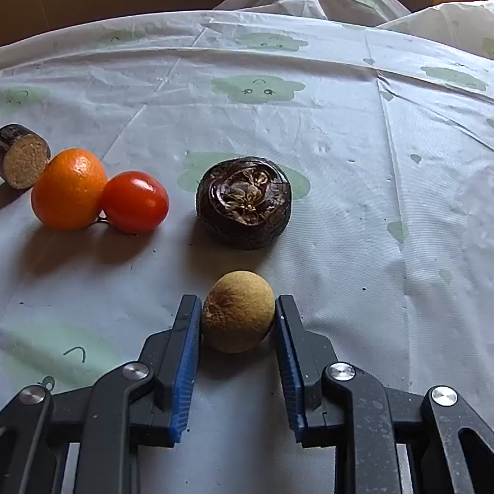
Question: Panning a tight window horizontally from the tomato at <135, 202> toward the dark fruit at <244, 202>: is that a pan to the right or left?
1: right 2: left
Answer: 1

Question: If the dark fruit at <244, 202> were exchanged with the tomato at <135, 202>, would the dark fruit at <244, 202> have to travel rightward in the camera's view?
1: no 2: yes
Answer: 1

